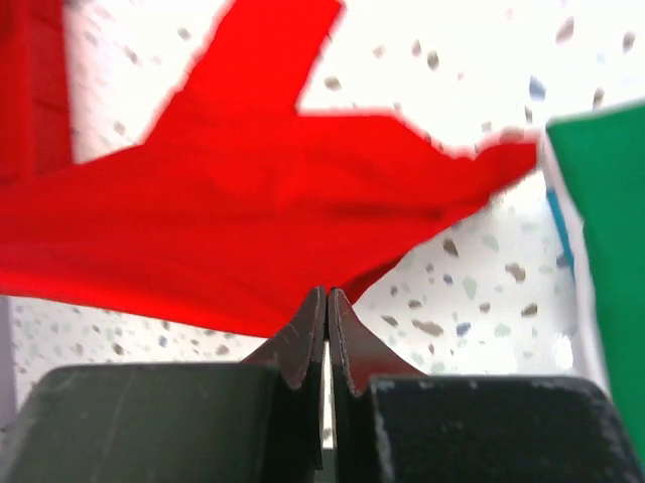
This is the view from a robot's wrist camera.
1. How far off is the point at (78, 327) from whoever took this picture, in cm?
about 64 cm
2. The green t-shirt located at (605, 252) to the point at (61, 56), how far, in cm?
about 80 cm
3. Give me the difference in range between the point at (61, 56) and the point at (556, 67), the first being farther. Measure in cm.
about 30 cm
